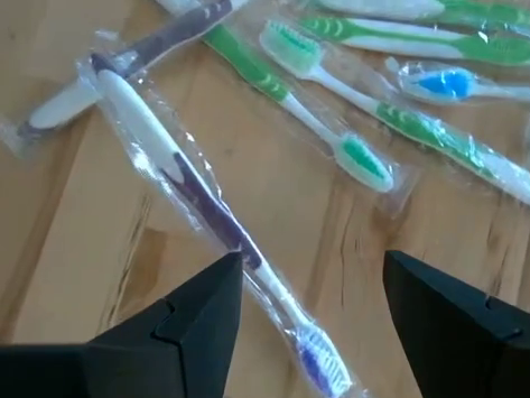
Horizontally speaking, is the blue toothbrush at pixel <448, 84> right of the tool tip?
Yes
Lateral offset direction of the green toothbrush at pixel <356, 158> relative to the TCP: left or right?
Hmm, right.
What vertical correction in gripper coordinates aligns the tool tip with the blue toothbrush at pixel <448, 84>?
The gripper should go 4.8 cm up.
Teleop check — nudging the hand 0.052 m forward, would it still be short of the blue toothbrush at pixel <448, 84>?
Yes
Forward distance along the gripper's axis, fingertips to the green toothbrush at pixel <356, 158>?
About 6.1 cm along the axis.
